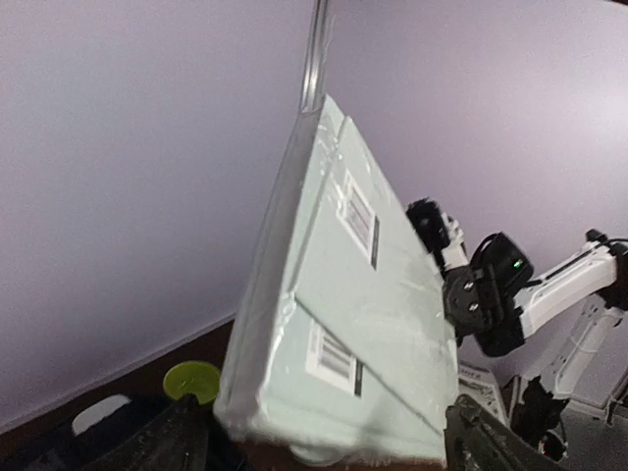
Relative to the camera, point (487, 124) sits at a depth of 626 mm.
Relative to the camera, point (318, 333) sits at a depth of 83 mm.
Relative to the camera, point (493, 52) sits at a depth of 575 mm.
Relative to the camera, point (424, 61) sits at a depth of 666 mm.
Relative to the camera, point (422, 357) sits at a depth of 148 mm.
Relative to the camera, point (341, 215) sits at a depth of 114 mm.
